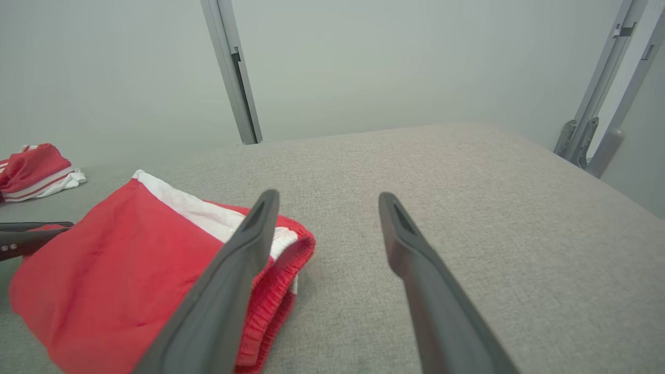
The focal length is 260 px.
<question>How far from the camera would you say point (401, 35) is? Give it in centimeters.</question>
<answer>61.7 centimeters</answer>
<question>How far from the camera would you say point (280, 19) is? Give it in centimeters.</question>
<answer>59.2 centimeters</answer>
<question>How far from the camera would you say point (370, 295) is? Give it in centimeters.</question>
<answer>20.0 centimeters</answer>
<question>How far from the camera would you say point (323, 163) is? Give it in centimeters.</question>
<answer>36.7 centimeters</answer>
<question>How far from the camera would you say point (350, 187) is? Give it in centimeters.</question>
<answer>31.2 centimeters</answer>
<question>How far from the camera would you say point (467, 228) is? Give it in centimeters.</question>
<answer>24.8 centimeters</answer>
